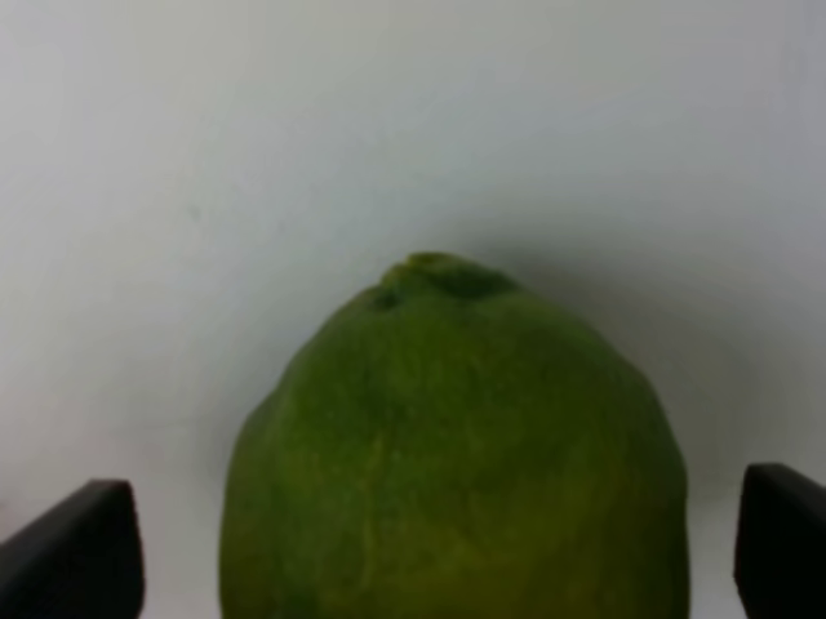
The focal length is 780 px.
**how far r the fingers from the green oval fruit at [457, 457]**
40 millimetres

